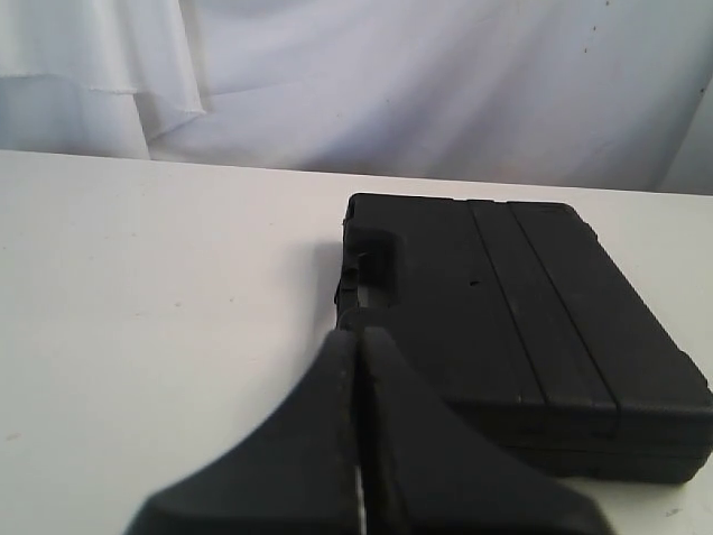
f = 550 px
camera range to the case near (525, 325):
14.2 in.
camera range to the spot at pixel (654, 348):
13.7 in.
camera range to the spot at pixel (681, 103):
32.4 in.
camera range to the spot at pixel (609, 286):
15.9 in.
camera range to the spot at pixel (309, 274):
19.7 in.
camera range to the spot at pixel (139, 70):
30.8 in.
